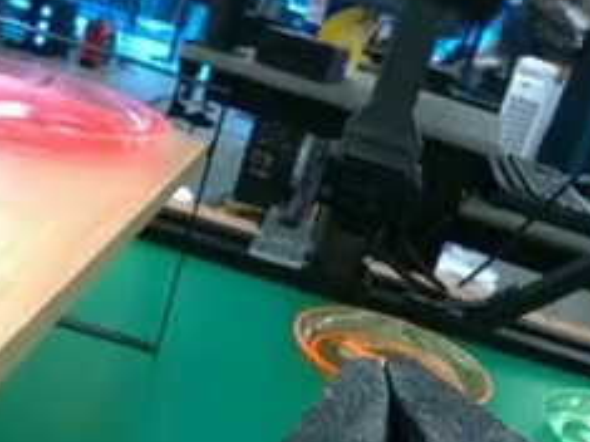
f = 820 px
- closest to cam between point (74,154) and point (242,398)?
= point (74,154)
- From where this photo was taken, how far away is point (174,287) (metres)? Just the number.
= 0.636
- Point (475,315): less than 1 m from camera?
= Yep.
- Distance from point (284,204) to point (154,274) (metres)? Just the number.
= 0.264
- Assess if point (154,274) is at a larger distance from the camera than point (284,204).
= Nope.
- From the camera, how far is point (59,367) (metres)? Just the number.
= 0.491
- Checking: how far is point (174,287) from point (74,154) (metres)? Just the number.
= 0.264
